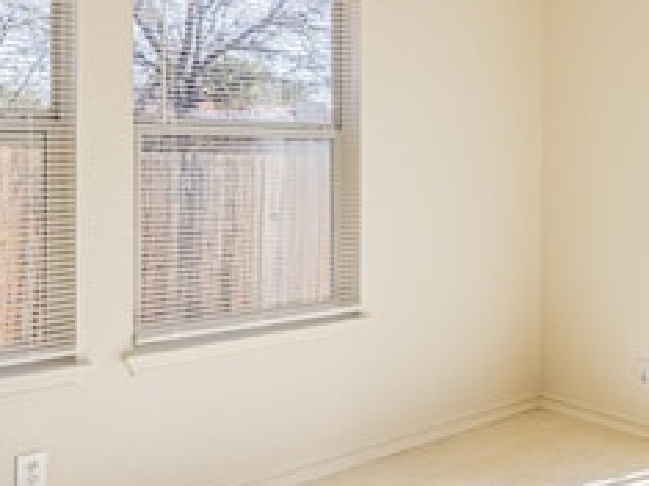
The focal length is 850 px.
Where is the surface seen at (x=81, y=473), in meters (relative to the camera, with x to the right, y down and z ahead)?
(-0.73, 0.72, 3.02)

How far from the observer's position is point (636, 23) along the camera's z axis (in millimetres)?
3535

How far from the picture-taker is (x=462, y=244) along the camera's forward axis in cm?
389

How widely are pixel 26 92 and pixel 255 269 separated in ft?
3.27

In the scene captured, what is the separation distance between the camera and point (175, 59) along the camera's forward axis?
3.09 metres

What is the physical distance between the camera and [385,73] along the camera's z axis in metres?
3.56

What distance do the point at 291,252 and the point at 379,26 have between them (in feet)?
3.28

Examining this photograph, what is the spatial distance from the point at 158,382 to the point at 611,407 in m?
2.02

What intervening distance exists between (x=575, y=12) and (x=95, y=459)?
8.96 ft

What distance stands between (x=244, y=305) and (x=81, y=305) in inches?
23.1

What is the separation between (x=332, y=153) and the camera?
3527 mm

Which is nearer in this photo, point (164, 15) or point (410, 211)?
point (164, 15)

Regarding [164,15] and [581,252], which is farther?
[581,252]

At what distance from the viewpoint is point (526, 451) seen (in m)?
3.63

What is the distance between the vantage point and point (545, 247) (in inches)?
164

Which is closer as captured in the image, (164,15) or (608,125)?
(164,15)

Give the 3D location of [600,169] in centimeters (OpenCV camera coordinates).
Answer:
(129, -34, 379)

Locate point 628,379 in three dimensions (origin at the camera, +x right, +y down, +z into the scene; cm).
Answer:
(139, 63, 375)

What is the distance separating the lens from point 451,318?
3888mm

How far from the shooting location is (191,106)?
313 cm

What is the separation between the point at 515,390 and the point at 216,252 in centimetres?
173
